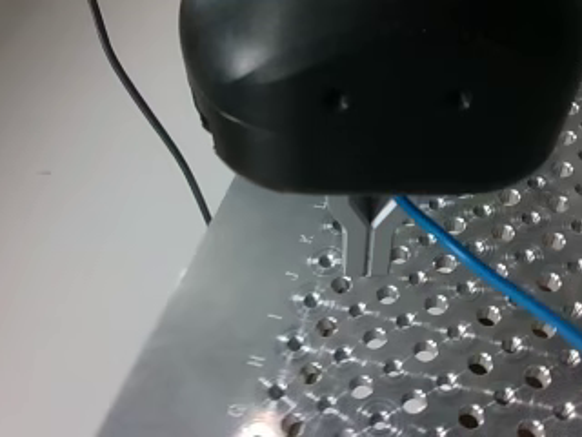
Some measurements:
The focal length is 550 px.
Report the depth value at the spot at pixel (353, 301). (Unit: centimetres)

I'd estimate 22.6 centimetres.

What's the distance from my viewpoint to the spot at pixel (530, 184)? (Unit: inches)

That's 9.6 inches.

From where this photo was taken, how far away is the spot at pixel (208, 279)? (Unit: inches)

Maybe 9.7 inches.

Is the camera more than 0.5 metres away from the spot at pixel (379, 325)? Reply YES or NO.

NO

